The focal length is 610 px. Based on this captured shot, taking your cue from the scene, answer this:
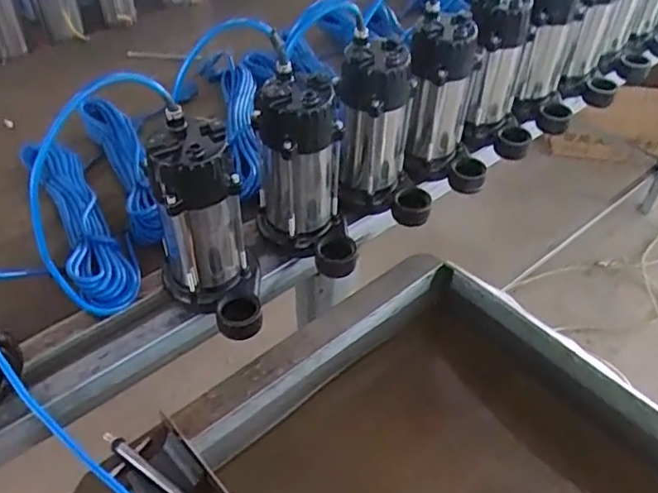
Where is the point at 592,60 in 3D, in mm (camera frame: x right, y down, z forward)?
(502, -354, 1180)

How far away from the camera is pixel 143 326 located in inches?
30.18

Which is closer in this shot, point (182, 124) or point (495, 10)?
point (182, 124)

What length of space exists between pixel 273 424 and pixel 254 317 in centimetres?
15.2

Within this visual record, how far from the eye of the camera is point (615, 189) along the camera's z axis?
2.259 m

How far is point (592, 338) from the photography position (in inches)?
71.21

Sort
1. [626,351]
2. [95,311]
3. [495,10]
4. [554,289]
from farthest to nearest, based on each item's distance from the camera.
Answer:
[554,289] → [626,351] → [495,10] → [95,311]

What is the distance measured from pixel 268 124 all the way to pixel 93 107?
37.5 centimetres

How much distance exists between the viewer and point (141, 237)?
0.865 m

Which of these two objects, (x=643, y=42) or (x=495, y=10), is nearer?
(x=495, y=10)

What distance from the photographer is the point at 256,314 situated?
72.9cm

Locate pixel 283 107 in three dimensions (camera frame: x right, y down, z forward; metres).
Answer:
(-0.055, -0.166, 0.729)

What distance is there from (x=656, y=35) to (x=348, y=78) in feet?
2.940

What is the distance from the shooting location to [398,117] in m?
0.842

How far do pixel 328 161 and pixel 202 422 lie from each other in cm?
35.2

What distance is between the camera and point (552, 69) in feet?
3.564

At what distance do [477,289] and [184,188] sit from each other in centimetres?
42.2

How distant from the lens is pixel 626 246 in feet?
7.142

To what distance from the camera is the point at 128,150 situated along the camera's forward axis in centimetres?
107.9

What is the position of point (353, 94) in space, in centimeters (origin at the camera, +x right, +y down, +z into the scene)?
(3.2, -19.9, 80.2)

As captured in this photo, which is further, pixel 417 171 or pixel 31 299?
pixel 417 171

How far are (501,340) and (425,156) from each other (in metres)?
0.320

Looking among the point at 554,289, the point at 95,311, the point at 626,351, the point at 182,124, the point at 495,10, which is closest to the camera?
the point at 182,124
